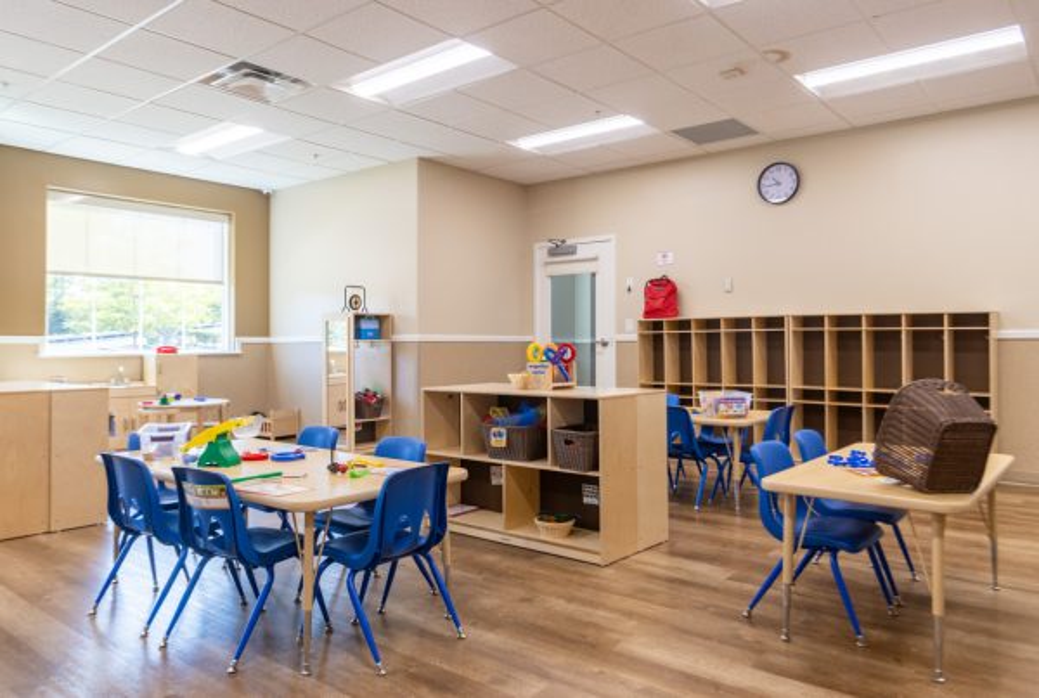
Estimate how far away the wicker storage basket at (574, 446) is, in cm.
432.4
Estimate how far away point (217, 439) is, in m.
3.63
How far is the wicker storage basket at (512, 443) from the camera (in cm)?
464.1
